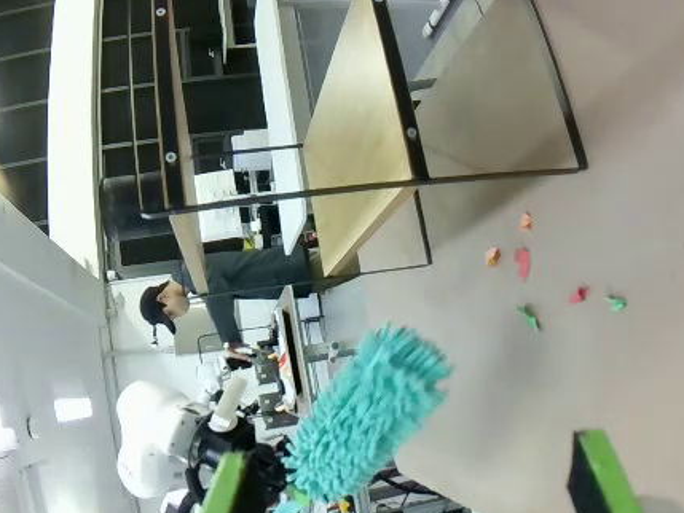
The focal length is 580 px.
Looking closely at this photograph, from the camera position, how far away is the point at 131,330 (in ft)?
16.78

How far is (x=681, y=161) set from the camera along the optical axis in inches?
13.82

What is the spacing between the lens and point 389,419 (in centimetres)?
53.1

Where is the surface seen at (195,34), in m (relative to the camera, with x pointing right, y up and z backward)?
(-1.561, 2.405, -5.820)

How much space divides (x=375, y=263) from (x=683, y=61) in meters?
0.84

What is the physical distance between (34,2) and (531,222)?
5971mm

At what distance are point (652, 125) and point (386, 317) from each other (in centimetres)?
79.1

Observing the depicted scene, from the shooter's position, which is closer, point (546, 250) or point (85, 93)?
point (546, 250)

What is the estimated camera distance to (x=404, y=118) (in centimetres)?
43.3

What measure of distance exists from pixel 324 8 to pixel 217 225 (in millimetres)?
2525

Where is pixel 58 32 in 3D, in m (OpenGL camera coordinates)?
(-2.757, 2.233, -4.955)

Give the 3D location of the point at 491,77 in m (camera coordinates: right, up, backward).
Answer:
(0.162, 0.196, -0.599)

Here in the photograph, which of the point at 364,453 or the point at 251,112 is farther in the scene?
the point at 251,112

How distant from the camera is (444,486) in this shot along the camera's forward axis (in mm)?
887

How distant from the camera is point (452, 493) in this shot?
2.785 ft

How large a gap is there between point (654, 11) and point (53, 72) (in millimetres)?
5633

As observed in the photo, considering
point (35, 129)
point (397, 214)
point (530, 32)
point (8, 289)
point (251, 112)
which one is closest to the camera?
point (530, 32)

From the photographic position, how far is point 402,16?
2754 millimetres

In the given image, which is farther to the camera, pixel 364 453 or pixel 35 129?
pixel 35 129

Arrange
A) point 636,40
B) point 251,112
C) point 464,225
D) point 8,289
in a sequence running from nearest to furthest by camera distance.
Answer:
point 636,40, point 464,225, point 8,289, point 251,112

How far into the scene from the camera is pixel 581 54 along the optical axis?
1.451ft

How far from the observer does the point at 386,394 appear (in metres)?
0.53

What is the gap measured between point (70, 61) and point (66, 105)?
47.1 cm
